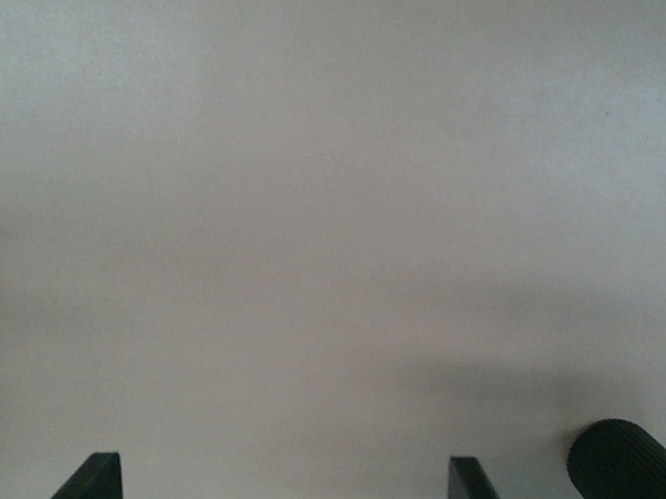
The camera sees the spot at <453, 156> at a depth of 528 millimetres.
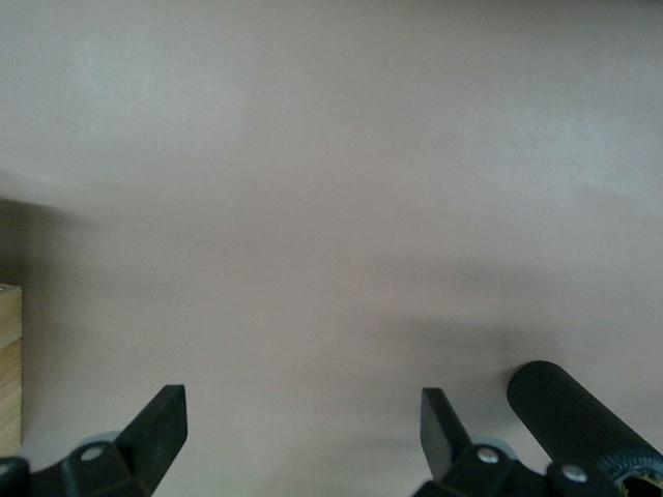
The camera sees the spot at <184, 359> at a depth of 573 millimetres.
